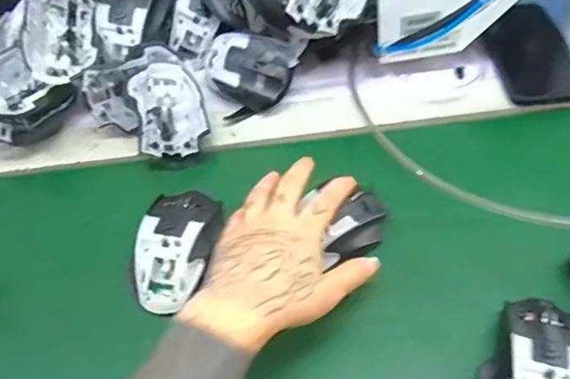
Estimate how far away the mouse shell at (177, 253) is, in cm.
44.7
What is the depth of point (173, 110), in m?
0.50
